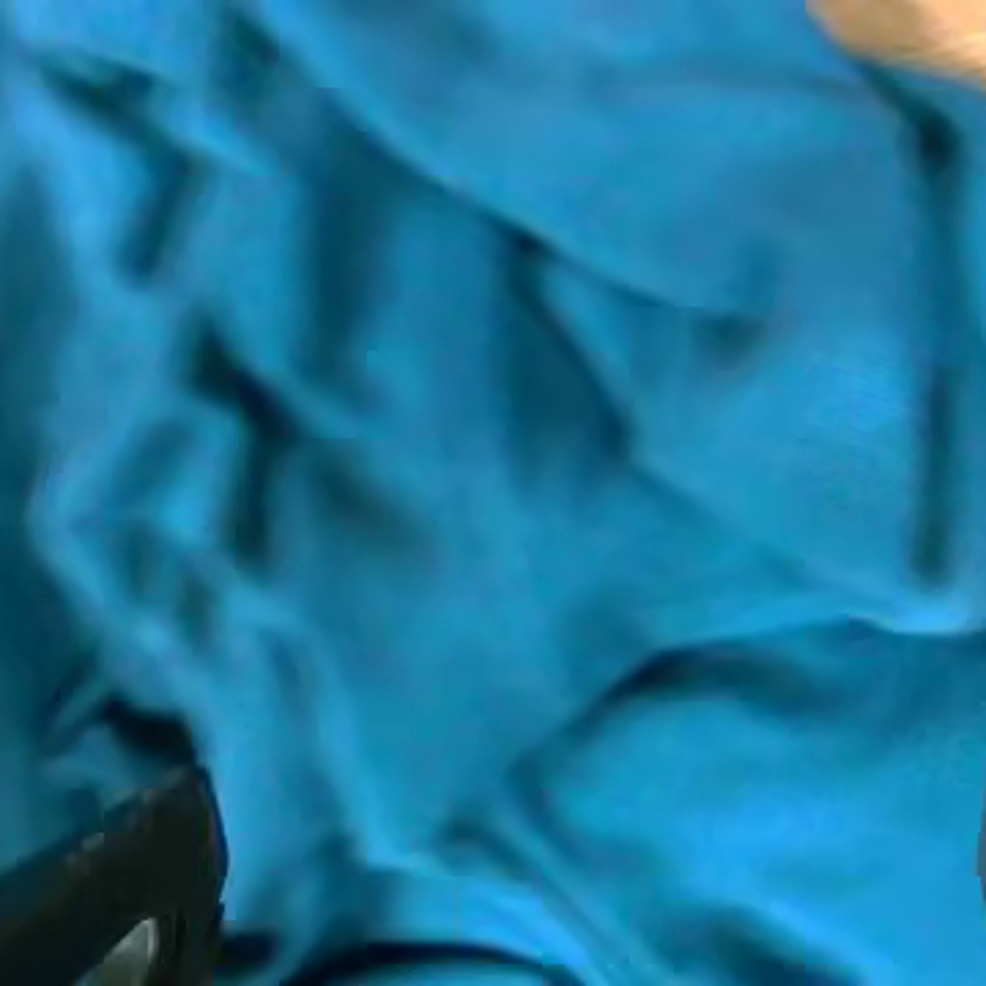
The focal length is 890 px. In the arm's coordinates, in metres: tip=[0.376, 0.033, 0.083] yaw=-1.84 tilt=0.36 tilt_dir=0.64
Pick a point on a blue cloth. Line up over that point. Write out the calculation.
Blue cloth: at (461, 398)
Going straight down, the gripper lands at: (742, 588)
Offset right in the image ≈ -0.059 m
Offset up in the image ≈ 0.034 m
Image right, in the arm's axes = (cos(yaw), sin(yaw)) = (cos(-1.84), sin(-1.84)) = (-0.266, -0.964)
Image up, in the arm's axes = (-sin(yaw), cos(yaw)) = (0.964, -0.266)
Move = offset right · image right + offset up · image up = -0.059 · (-0.266, -0.964) + 0.034 · (0.964, -0.266) = (0.048, 0.048) m
Goal = tip + move = (0.376, 0.033) + (0.048, 0.048) = (0.424, 0.081) m
Length of the move = √(0.048² + 0.048²) = 0.068 m
Lined up before the move (within 0.02 m)? 0.068 ≥ 0.02, so no
